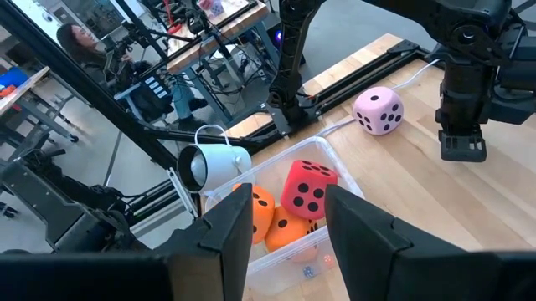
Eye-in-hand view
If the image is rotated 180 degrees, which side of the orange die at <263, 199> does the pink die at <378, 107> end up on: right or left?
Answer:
left
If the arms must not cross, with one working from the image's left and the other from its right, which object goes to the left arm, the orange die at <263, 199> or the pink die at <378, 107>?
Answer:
the orange die
